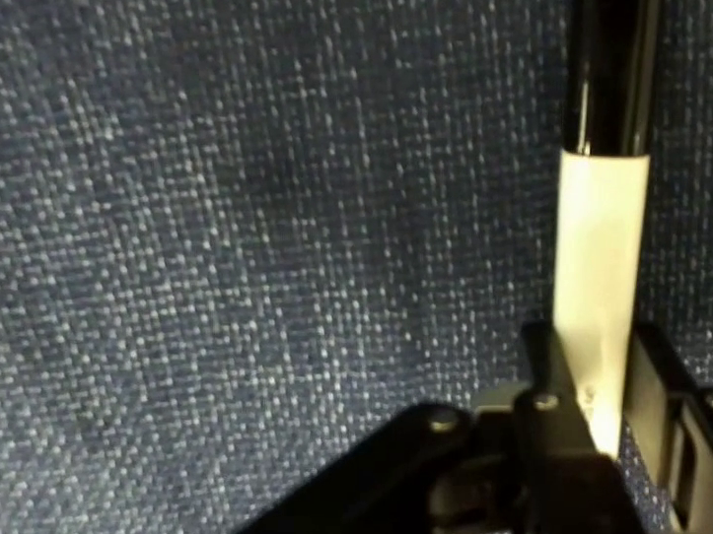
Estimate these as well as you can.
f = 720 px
The photo places point [179, 27] at a depth of 15.3 cm.
The camera sees point [70, 127] at a depth of 16.4 cm.
In the depth comparison of point [266, 404] and point [578, 354], the closer one is point [578, 354].
The range from the camera to point [353, 422] is 17.7 cm.
